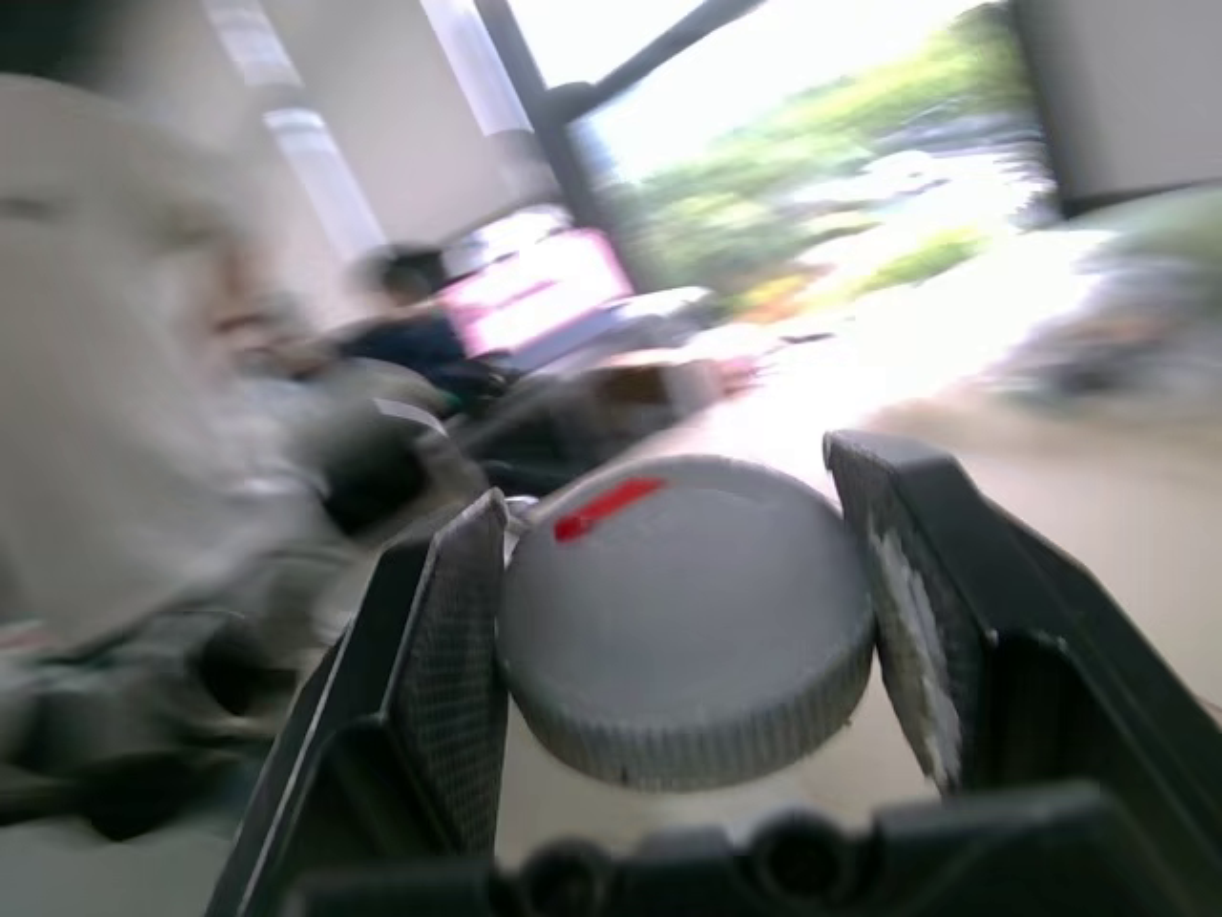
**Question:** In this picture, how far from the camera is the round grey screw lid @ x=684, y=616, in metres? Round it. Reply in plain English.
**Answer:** The camera is 0.08m from the round grey screw lid @ x=684, y=616.

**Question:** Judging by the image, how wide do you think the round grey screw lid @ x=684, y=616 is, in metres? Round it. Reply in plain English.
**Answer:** Approximately 0.04m.

